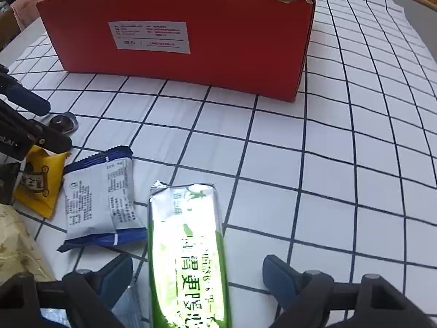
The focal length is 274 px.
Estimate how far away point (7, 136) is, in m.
0.146
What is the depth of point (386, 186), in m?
0.190
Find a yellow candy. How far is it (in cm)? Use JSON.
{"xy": [39, 180], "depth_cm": 19.5}
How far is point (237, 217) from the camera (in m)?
0.190
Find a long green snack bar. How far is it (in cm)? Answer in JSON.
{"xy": [188, 260], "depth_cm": 15.6}
